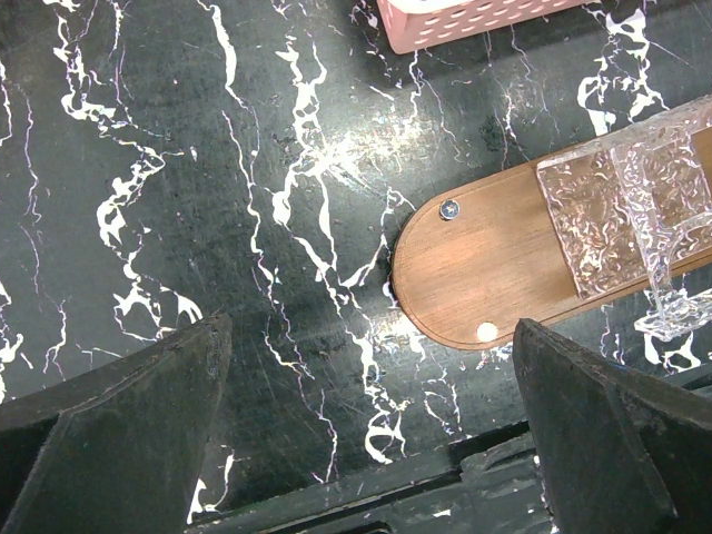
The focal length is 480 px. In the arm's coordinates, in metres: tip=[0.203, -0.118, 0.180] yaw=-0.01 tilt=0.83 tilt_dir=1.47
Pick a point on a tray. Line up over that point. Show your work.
Tray: pixel (494, 256)
Spot straight below the gripper: (348, 284)
Error right in the image ~ 0.088 m
Error up in the image ~ 0.019 m
Image right, in the arm's axes = (cos(yaw), sin(yaw)) = (cos(-0.01), sin(-0.01)) = (1.000, -0.010)
Image up, in the arm's axes = (-sin(yaw), cos(yaw)) = (0.010, 1.000)
Move = error right * image right + error up * image up = 0.088 * (1.000, -0.010) + 0.019 * (0.010, 1.000) = (0.088, 0.018) m
Goal = tip + move = (0.203, -0.118) + (0.088, 0.018) = (0.291, -0.100) m
Length of the move = sqrt(0.088**2 + 0.018**2) = 0.090 m
Lined up before moving (within 0.02 m)? 0.090 >= 0.02, so no
